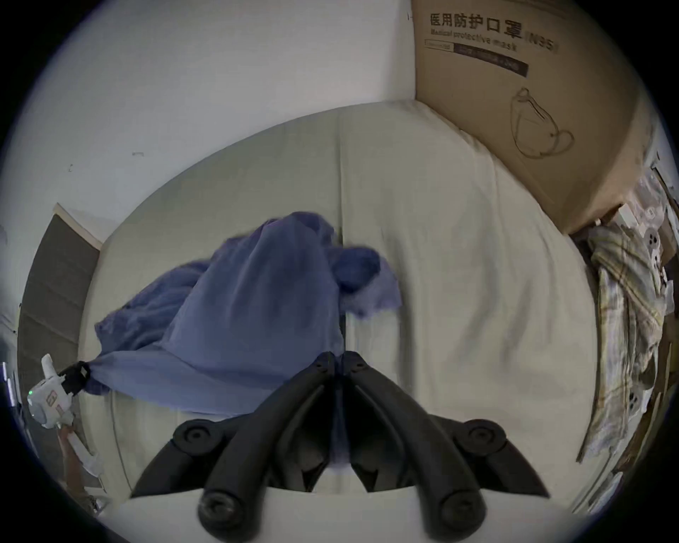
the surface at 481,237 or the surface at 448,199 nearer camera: the surface at 481,237
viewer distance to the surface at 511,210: 9 inches
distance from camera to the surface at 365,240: 9 inches
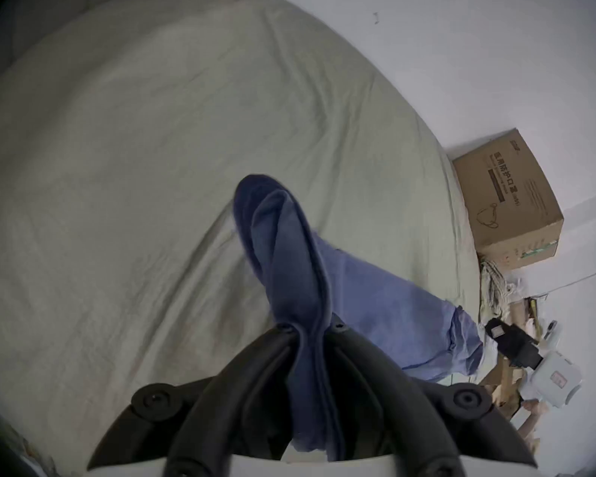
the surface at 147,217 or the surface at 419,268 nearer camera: the surface at 147,217
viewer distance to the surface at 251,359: 3 inches
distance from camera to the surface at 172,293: 6 inches
